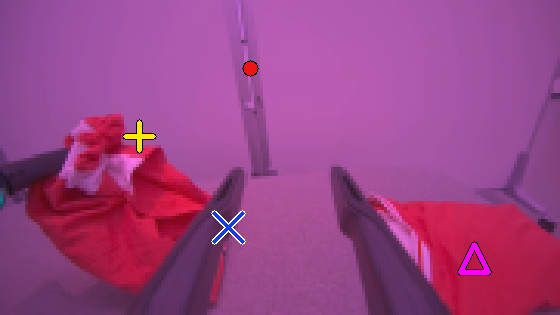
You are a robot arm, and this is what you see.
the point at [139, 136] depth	755 millimeters
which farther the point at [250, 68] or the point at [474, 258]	the point at [250, 68]
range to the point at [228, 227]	85 millimeters
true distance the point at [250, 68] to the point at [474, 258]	672 millimeters
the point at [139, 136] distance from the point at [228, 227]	827 millimeters
